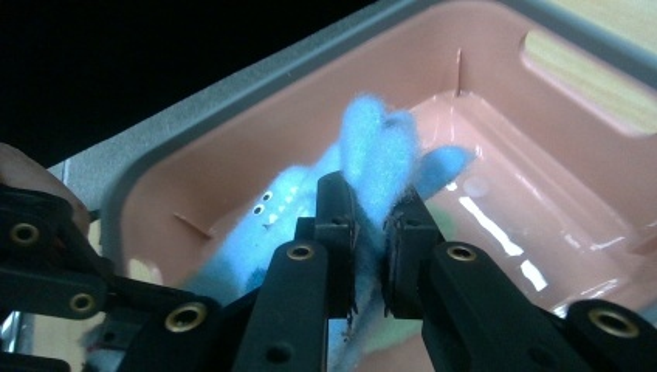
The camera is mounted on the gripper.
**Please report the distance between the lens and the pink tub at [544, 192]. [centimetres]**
21.1 centimetres

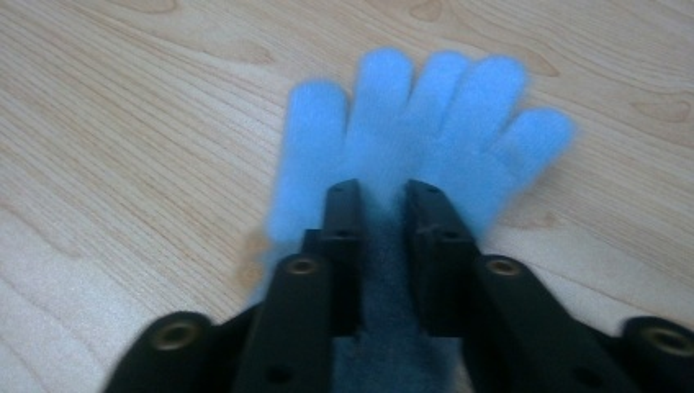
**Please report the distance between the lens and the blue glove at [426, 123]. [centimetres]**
10.4 centimetres

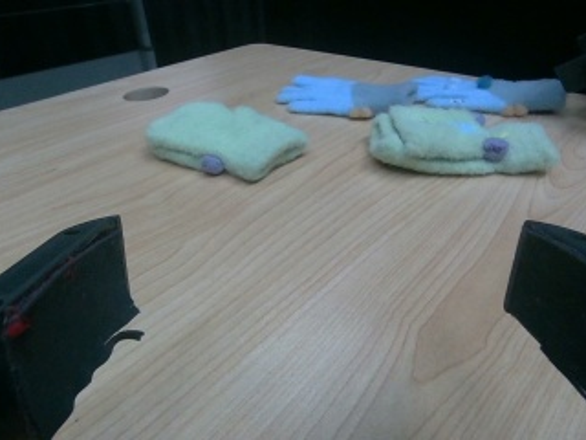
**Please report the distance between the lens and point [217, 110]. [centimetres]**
30.9 centimetres

